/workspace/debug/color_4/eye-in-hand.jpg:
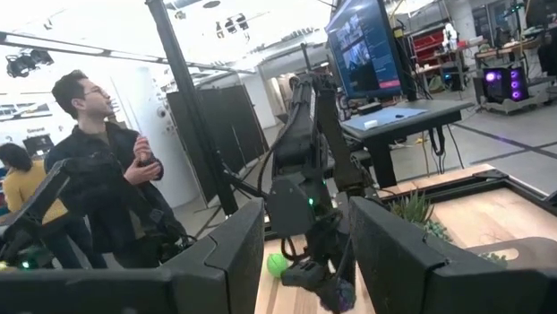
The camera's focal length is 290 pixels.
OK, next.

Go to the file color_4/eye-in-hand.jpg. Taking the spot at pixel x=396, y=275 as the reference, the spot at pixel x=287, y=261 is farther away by 0.596 m.
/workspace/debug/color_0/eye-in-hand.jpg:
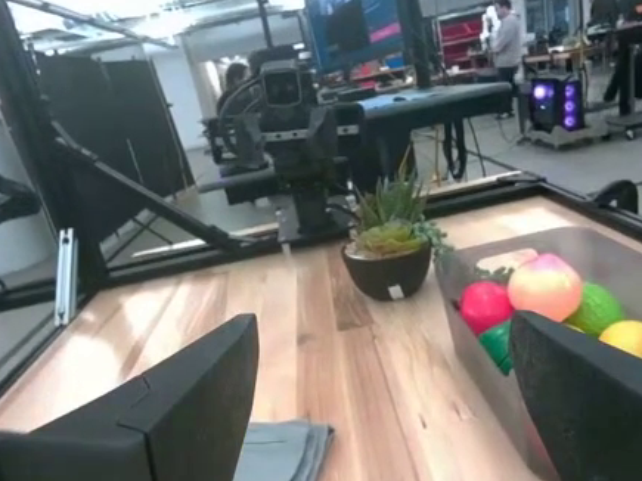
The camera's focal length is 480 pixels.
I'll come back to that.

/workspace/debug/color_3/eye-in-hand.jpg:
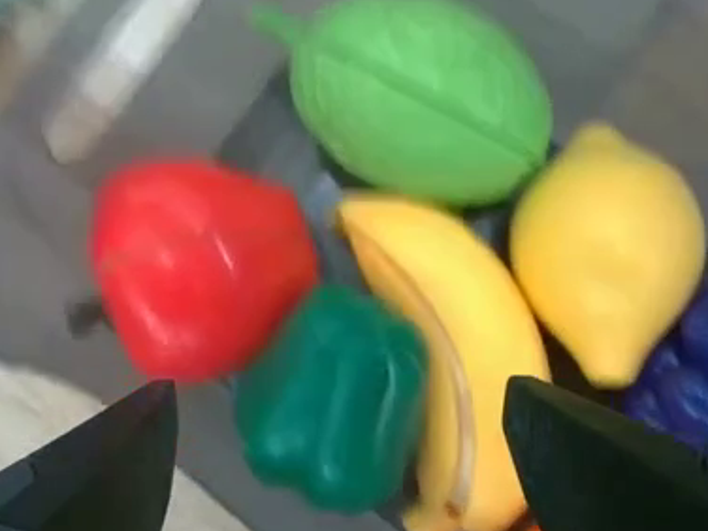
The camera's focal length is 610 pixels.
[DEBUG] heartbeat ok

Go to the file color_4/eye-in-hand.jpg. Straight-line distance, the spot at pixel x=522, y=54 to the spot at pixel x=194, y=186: 4.992 m.
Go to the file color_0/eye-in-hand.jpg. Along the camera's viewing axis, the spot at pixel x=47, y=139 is 0.697 m out.
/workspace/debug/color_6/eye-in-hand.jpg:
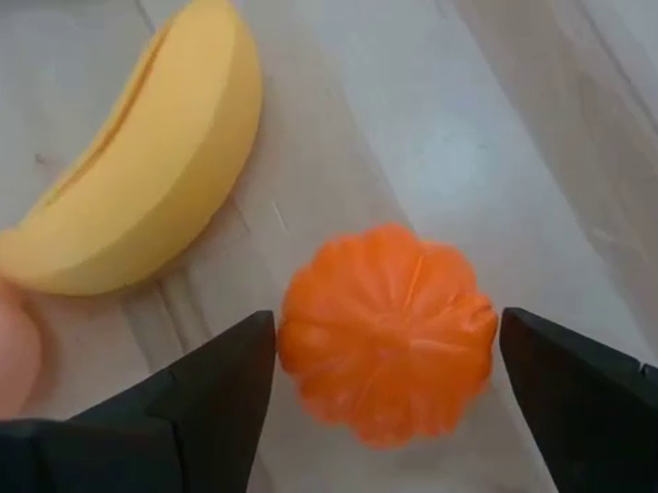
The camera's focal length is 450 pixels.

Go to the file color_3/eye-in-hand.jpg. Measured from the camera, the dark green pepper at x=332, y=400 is 0.137 m away.
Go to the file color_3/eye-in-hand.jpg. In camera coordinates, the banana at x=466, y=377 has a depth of 0.150 m.
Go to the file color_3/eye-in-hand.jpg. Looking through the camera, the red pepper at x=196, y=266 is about 0.139 m away.
